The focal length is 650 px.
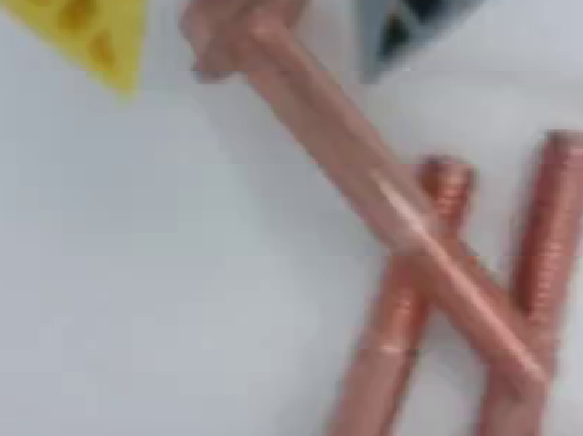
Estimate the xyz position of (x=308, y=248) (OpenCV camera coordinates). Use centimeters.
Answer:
(0.4, 0.8, 17.2)

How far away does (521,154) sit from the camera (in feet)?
0.54

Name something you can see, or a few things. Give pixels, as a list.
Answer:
- bolts (370, 196)

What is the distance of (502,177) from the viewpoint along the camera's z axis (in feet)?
0.54

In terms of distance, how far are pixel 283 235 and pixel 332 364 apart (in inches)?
1.42

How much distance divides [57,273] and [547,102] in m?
0.14

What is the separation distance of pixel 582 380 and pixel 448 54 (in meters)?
0.09

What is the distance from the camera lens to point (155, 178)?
0.585 feet

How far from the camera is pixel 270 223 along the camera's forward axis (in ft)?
0.57

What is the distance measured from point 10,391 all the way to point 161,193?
6.5 cm

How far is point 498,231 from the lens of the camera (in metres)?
0.17

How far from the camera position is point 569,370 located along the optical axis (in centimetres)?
16.3

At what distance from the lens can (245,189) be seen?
175 mm

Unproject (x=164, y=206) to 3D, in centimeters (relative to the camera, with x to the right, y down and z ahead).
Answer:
(-3.4, -0.3, 17.8)

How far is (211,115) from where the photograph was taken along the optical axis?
0.579 feet
